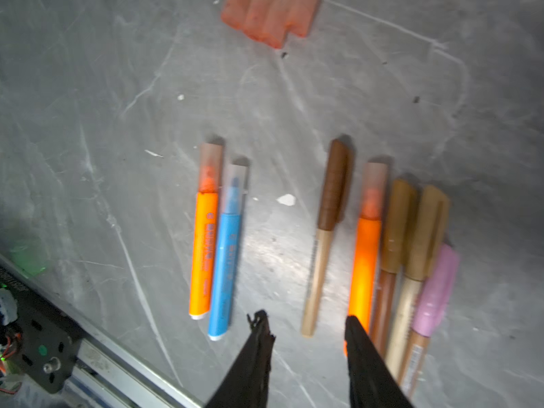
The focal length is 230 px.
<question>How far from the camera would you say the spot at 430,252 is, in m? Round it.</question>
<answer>about 0.13 meters</answer>
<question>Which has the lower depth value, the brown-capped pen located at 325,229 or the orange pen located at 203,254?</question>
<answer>the brown-capped pen</answer>
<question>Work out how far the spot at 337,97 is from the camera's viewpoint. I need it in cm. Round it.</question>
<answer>about 16 centimeters</answer>
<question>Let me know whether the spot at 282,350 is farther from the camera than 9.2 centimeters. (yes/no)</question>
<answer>yes</answer>
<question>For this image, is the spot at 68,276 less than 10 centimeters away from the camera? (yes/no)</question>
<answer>no</answer>
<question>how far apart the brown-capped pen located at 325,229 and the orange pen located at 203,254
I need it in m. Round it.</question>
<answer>about 0.10 meters</answer>
